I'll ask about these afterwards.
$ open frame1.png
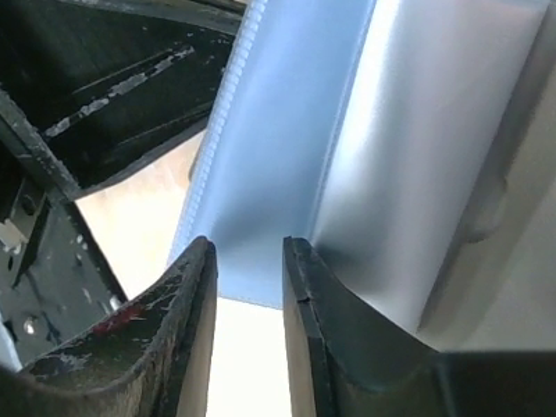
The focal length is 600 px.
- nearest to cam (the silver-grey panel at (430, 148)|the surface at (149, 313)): the surface at (149, 313)
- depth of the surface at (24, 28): 15.3 cm
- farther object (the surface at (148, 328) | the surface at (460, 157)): the surface at (460, 157)
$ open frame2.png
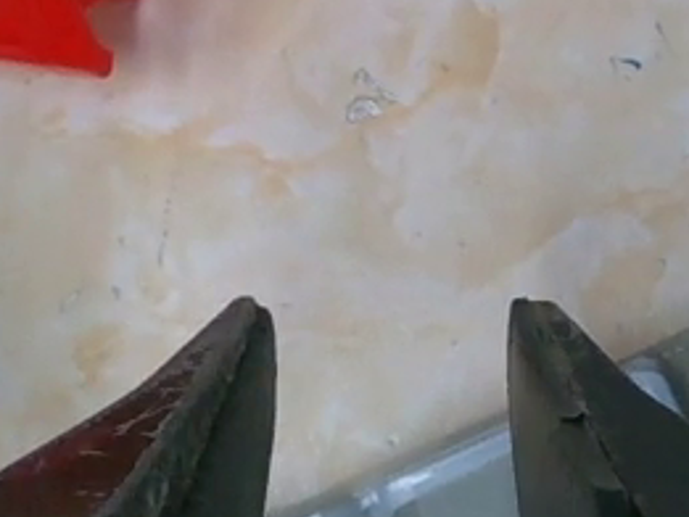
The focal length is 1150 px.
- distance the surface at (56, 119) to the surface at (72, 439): 19.5 cm
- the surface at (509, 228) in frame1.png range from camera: 15.1 cm
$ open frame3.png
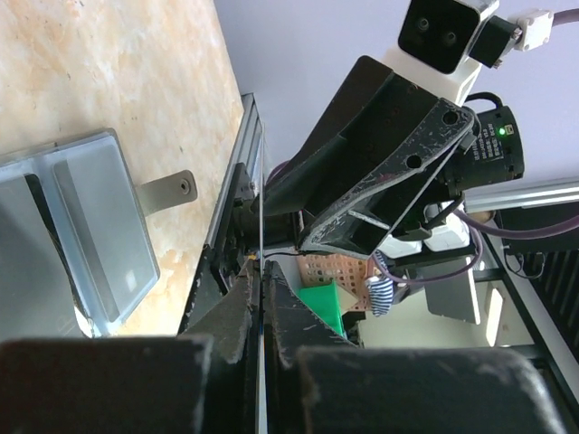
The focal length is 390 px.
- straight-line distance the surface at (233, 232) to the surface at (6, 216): 29.4 cm
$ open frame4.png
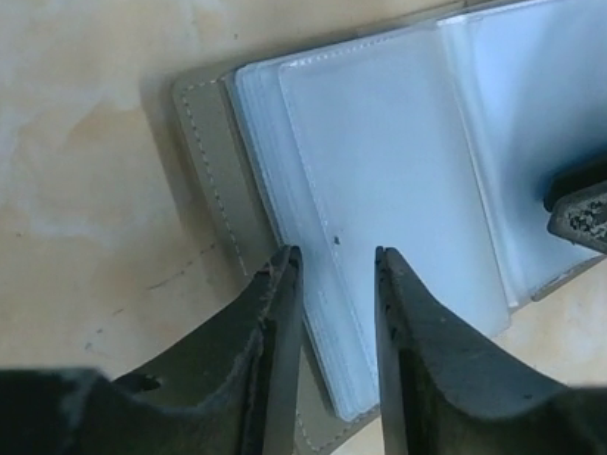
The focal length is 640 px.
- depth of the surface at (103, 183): 15.3 cm
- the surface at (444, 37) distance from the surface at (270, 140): 6.5 cm
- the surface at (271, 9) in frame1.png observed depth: 12.9 cm
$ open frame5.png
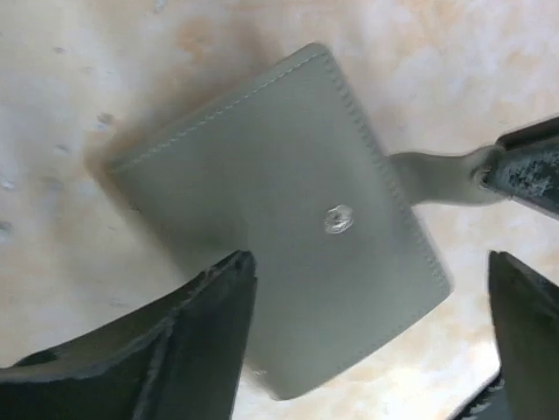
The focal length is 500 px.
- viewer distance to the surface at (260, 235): 16.1 cm
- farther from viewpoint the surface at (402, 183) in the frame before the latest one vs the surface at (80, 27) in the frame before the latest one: the surface at (402, 183) in the frame before the latest one
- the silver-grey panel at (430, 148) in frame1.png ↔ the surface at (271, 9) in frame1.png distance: 4.6 cm
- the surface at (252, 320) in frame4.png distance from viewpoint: 10.0 cm
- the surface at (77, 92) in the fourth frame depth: 14.9 cm
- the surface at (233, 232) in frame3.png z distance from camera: 43.0 cm
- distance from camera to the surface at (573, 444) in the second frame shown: 9.7 cm
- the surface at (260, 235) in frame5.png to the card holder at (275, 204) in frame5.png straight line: 1.1 cm
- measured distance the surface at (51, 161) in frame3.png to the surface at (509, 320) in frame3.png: 516.5 cm
